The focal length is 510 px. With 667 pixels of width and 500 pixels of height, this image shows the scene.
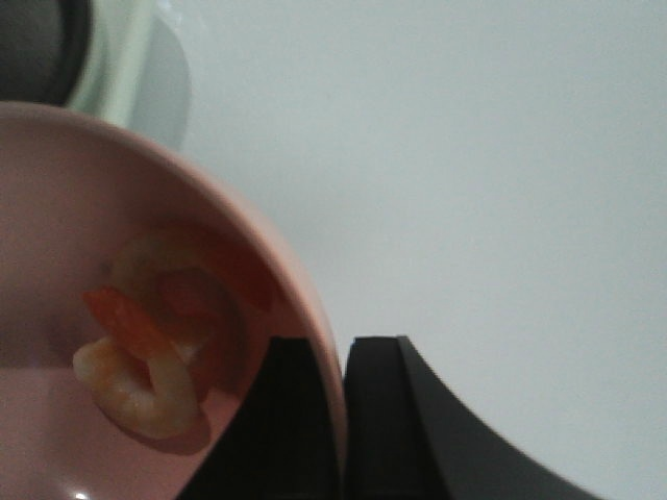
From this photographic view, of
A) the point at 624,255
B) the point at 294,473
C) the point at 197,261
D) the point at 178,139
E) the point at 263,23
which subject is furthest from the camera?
the point at 624,255

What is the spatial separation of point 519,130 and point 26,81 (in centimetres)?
28.3

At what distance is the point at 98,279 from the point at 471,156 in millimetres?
245

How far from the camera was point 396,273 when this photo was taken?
1.017 ft

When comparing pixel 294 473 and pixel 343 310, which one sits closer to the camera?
pixel 294 473

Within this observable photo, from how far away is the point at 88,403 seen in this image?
167 mm

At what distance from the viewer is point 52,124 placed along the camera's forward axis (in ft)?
0.404

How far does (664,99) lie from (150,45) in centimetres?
35.1

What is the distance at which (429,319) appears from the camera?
30.9 centimetres

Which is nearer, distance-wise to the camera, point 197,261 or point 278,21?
point 197,261

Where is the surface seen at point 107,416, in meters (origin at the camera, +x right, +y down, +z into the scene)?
(-0.071, 0.057, 0.165)

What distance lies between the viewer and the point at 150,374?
16.2 cm

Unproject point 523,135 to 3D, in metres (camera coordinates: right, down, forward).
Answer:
(0.128, -0.068, 0.343)

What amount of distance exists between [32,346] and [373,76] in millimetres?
246

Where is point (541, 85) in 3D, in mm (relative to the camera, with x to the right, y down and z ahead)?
(143, -103, 352)

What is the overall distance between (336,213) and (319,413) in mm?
226

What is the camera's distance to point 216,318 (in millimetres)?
166

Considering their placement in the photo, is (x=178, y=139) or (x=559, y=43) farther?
(x=559, y=43)

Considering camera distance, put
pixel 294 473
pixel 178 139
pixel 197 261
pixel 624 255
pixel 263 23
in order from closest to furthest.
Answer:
pixel 294 473
pixel 197 261
pixel 178 139
pixel 263 23
pixel 624 255

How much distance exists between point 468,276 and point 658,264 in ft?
0.447

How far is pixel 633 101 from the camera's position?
0.364 metres

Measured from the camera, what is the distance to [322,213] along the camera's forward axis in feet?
1.008

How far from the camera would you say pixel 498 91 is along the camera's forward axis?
0.345 metres
